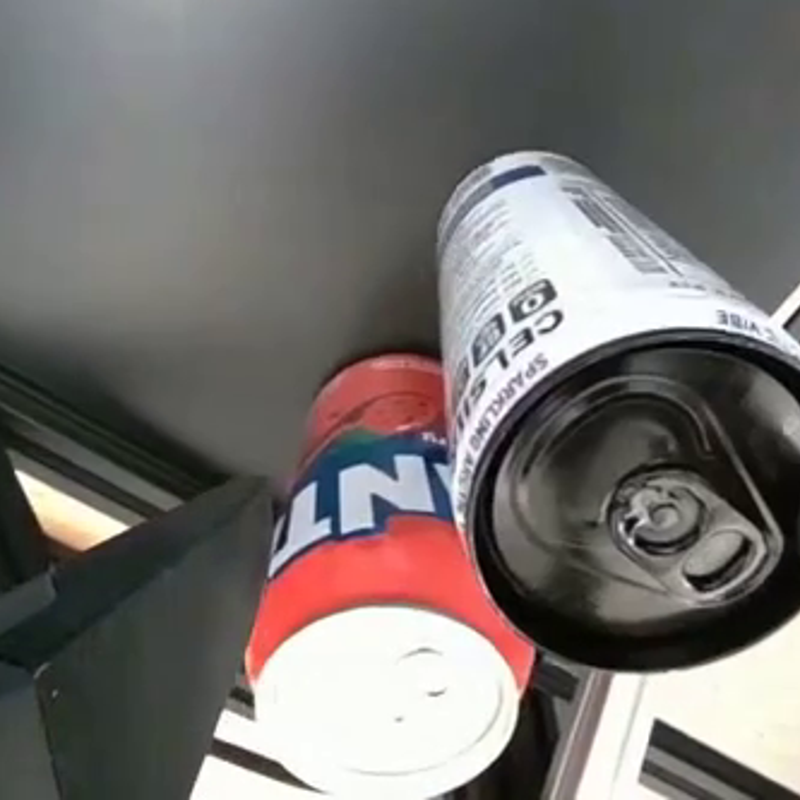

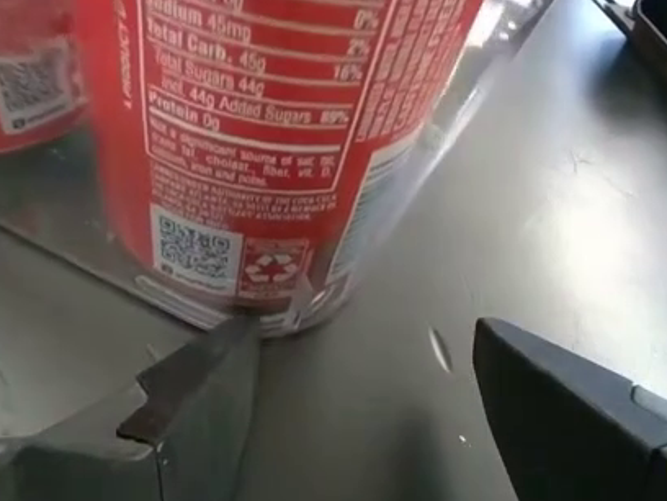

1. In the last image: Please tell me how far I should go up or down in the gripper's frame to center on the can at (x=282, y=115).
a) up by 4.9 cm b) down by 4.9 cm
a
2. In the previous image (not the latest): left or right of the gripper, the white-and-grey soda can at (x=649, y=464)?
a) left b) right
b
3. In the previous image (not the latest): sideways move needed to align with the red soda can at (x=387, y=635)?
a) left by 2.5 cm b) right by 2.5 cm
a
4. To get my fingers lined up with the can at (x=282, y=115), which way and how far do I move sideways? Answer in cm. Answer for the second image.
Left by 1.4 cm.
